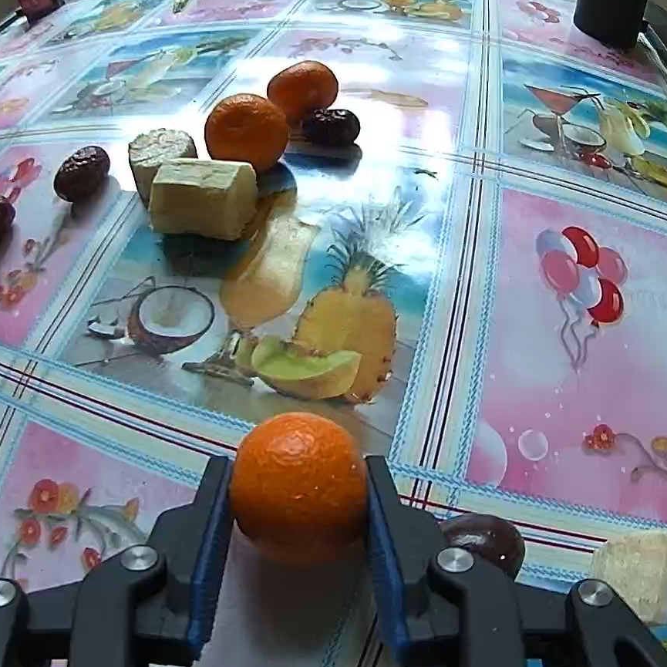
Prompt: Can the hand, opened 2 cm, get around the dimpled orange?
Response: No.

Prompt: Using depth, how far is the dimpled orange at pixel (299, 489) from the worktop at pixel (646, 323)?
Response: 14.1 cm.

Prompt: What's the range from the camera to the pale chunk?
Response: 8.2 cm.

